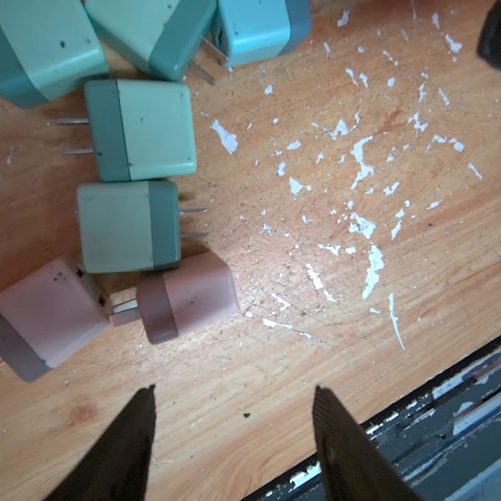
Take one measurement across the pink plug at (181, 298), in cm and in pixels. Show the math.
Physical span: about 6.1 cm
Edges: (119, 325), (233, 277)
Span in the image = sqrt((233 - 119)^2 + (325 - 277)^2) = 124 px
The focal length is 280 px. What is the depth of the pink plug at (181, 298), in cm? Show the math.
Depth = focal length * physical span / span in the image = 280 * 6.1 / 124 = 13.8 cm
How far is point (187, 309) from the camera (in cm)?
13.1
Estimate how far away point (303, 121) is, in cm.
17.6
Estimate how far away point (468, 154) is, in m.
0.216
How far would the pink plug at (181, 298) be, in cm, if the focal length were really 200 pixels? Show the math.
Depth = focal length * physical span / span in the image = 200 * 6.1 / 124 = 9.8 cm
